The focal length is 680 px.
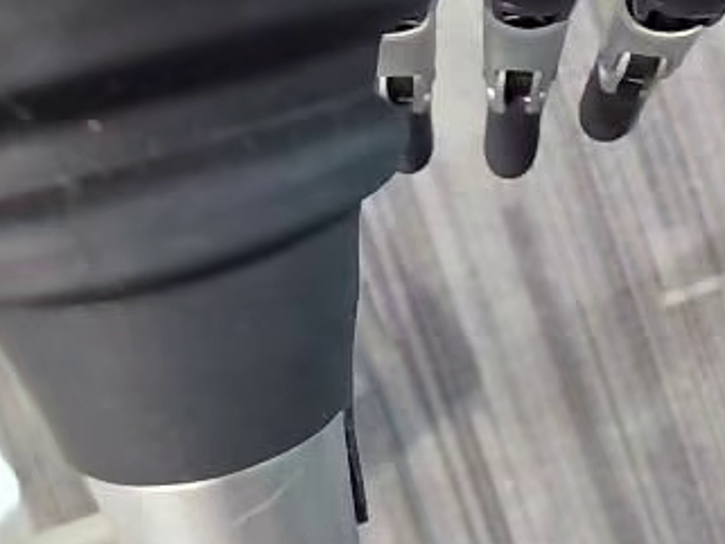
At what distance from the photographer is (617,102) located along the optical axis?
16.8 cm

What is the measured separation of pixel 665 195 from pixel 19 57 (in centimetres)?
59.9

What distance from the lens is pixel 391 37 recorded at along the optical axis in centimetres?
14.5

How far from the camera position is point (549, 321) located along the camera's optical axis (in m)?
0.619

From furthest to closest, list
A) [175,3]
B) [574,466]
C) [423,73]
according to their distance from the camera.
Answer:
[574,466] → [423,73] → [175,3]

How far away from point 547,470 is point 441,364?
0.470 ft

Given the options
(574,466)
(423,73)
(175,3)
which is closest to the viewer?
(175,3)

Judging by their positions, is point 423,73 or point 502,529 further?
point 502,529

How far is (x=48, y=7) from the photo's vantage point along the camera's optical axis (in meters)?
0.044

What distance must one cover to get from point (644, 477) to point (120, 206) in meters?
0.627

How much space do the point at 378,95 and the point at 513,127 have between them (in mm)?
114

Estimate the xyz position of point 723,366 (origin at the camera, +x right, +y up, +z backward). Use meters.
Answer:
(0.304, -0.079, -0.553)

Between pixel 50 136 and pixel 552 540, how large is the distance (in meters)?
0.664

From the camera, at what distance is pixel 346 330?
0.070 metres

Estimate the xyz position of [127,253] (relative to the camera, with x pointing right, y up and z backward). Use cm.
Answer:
(-1.7, 0.1, -5.1)

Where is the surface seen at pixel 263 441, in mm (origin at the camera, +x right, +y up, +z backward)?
(-9, -16, -62)

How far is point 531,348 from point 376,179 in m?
0.590

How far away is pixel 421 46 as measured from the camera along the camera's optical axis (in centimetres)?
15.8

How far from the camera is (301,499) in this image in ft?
0.216

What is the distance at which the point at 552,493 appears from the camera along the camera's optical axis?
62.1 cm

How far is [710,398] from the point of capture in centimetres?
55.8

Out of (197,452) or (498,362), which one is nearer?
(197,452)

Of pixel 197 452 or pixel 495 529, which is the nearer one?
pixel 197 452
